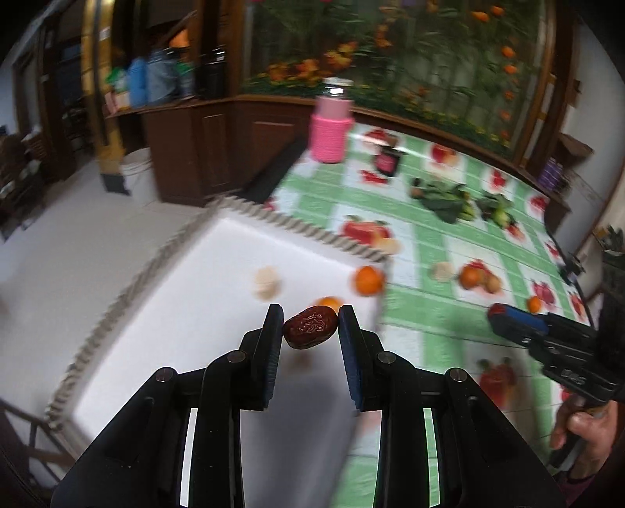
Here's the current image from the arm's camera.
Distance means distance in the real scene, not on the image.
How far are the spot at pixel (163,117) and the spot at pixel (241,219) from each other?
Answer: I'd say 133.2 centimeters.
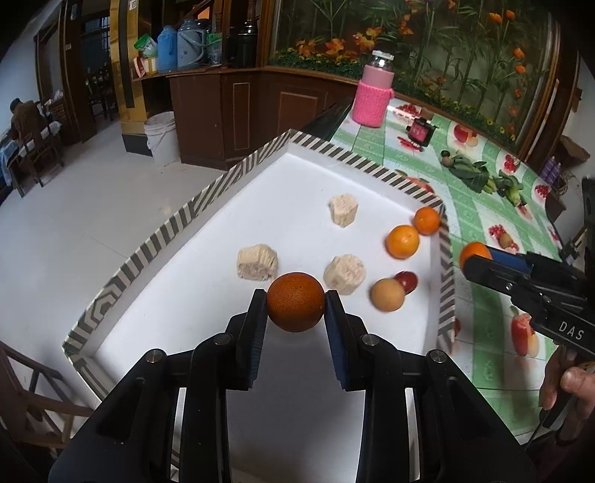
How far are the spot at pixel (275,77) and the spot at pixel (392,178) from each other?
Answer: I'd say 125.7 centimeters.
